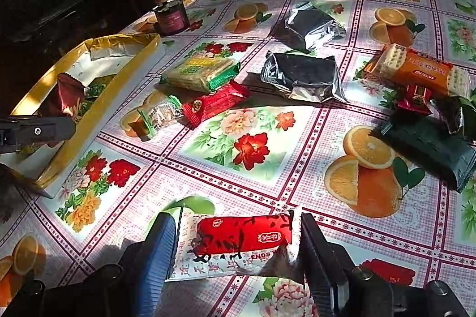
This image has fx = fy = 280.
(1) Suppose a camera move to centre the silver foil packet located at x=310, y=79 is too large. Which side of centre will the silver foil packet located at x=310, y=79 end up on, left or right?
Solution: left
(2) If this photo were converted to a disparity image with closer points shown lighter, which would be darker, the red-and-white packet located at x=213, y=245 or the silver foil packet located at x=310, y=79?
Solution: the silver foil packet
(3) Would it be a mistake to describe the red-and-white packet located at x=213, y=245 as being to the left of the silver foil packet located at x=310, y=79 in this photo?
Solution: no
(4) Reading the image from its top edge downward, does the silver foil packet located at x=310, y=79 come after the red-and-white packet located at x=213, y=245?
Solution: no
